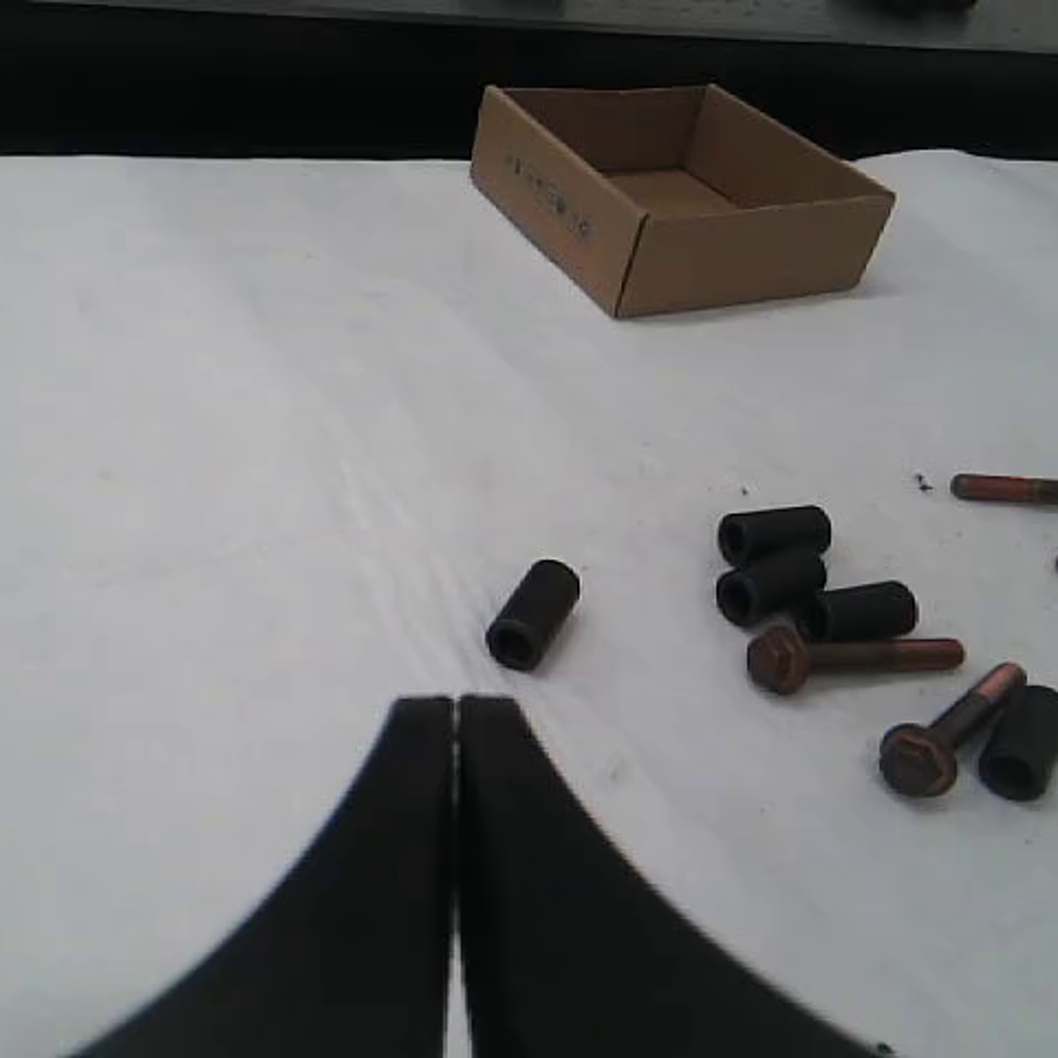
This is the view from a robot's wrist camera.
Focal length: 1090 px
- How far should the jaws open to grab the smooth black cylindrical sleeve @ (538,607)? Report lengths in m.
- 0.016 meters
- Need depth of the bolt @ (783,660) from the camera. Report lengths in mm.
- 310 millimeters
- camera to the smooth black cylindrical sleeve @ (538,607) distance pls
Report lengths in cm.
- 30.8 centimeters
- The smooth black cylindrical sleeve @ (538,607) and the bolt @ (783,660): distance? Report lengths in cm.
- 7.1 centimeters
